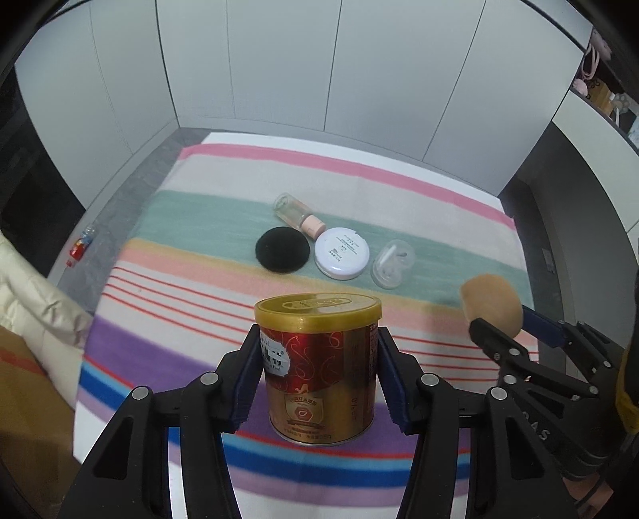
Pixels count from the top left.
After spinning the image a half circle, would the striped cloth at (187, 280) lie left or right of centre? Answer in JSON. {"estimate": "right"}
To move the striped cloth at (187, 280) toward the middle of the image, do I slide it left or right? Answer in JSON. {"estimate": "right"}
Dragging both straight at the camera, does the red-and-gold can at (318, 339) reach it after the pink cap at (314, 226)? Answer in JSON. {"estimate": "no"}
